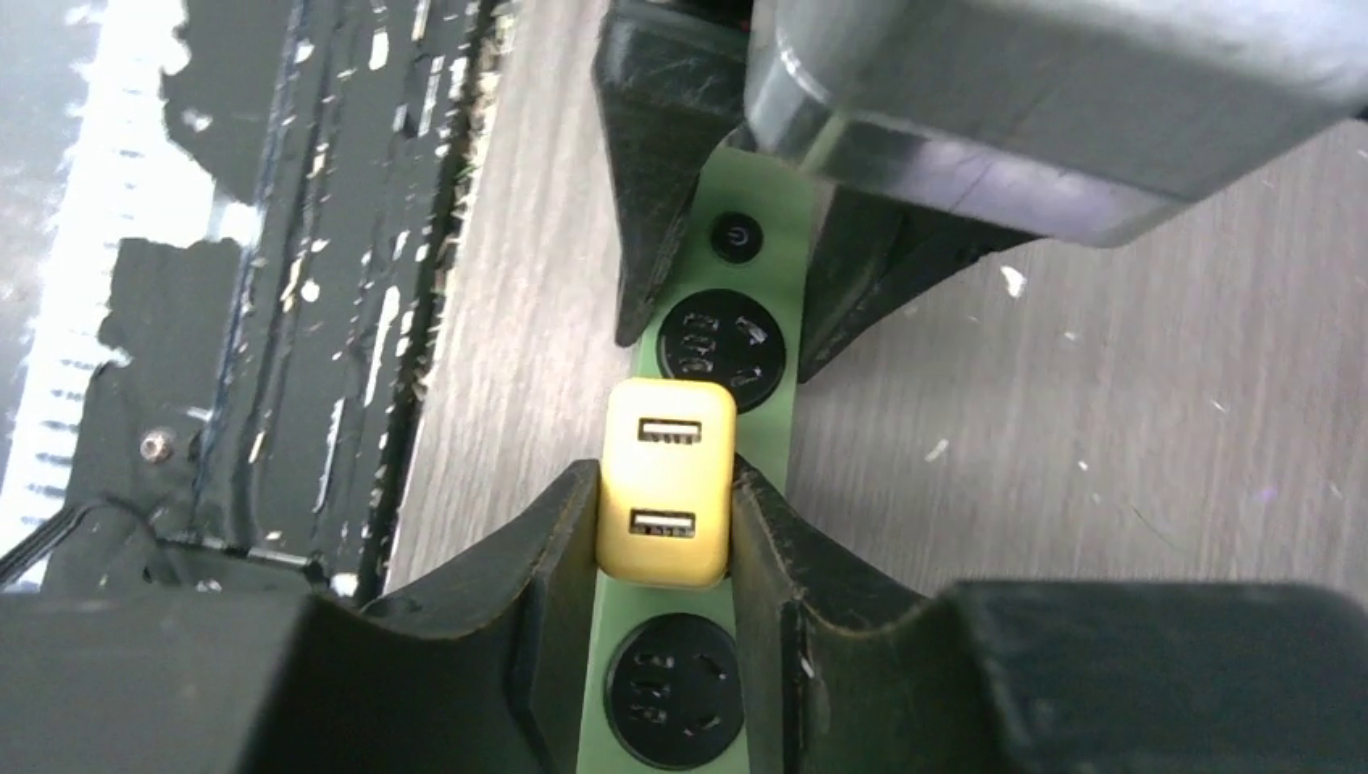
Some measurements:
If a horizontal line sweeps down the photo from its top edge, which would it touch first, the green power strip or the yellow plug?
The green power strip
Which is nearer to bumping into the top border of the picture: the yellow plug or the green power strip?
The green power strip
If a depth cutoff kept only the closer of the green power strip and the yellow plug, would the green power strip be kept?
No
